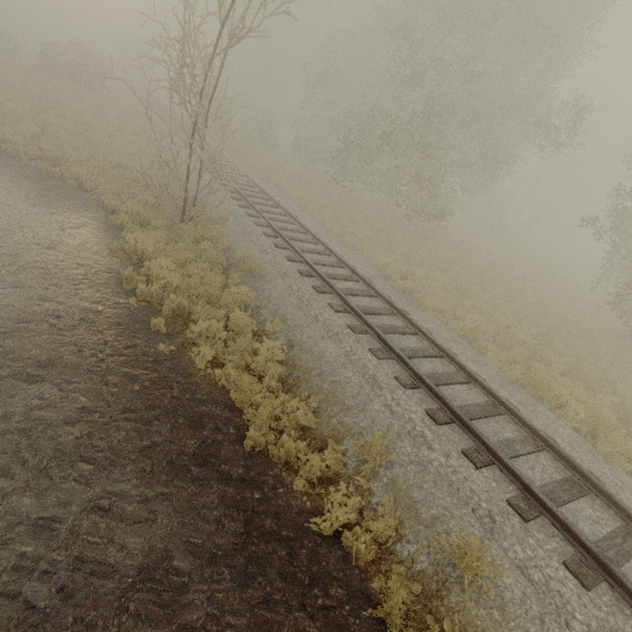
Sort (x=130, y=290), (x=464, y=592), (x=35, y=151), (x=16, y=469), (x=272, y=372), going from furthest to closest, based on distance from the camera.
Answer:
(x=35, y=151) > (x=130, y=290) > (x=272, y=372) > (x=16, y=469) > (x=464, y=592)

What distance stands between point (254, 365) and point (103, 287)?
4.19 m

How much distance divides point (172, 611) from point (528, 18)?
22.7 meters

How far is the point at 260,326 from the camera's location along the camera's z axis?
9.16 metres

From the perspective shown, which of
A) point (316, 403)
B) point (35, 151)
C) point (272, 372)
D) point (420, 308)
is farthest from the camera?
point (35, 151)

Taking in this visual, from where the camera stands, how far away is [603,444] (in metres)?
8.08

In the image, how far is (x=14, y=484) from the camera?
16.0 feet

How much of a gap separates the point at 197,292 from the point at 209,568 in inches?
230

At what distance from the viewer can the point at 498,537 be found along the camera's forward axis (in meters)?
5.19

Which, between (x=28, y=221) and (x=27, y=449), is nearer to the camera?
(x=27, y=449)

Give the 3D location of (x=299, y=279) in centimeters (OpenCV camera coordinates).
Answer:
(-40, -97, 1112)

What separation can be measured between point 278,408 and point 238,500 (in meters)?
1.57

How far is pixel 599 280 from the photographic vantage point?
68.0 feet

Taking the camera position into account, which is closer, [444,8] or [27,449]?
[27,449]

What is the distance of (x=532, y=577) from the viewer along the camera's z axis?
15.6ft

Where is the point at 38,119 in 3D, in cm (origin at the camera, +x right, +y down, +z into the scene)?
(-1205, -852, 1907)

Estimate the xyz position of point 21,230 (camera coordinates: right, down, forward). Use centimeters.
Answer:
(-717, -206, 1061)

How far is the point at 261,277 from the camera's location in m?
10.6

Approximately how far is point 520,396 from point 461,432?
10.4ft

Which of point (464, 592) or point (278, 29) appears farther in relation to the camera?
point (278, 29)

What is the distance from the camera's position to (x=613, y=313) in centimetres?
2146

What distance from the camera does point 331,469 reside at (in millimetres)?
5909

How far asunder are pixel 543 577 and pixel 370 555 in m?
2.25
